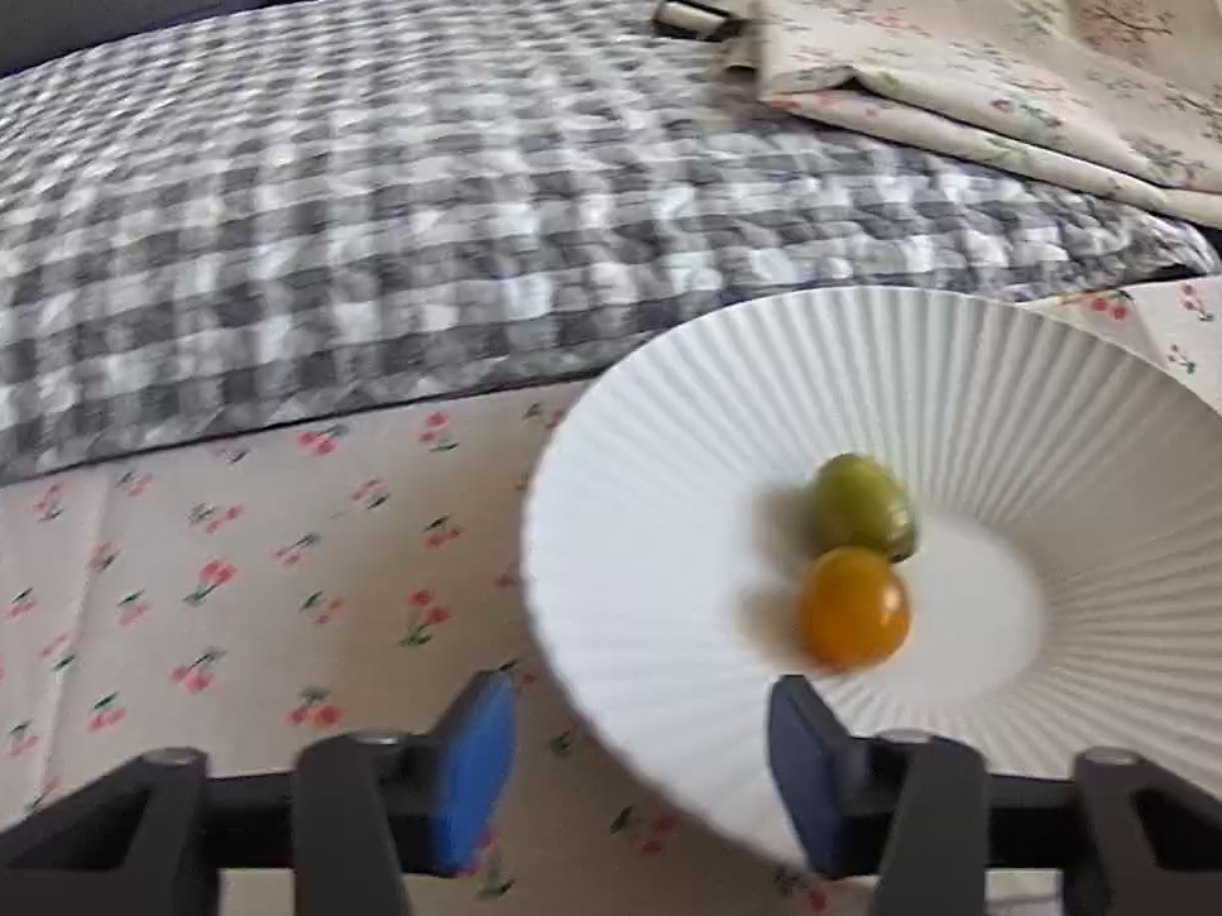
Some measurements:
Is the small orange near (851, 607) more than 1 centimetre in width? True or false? true
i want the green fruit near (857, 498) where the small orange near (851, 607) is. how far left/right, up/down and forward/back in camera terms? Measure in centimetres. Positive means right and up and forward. -0.8, -2.6, -2.7
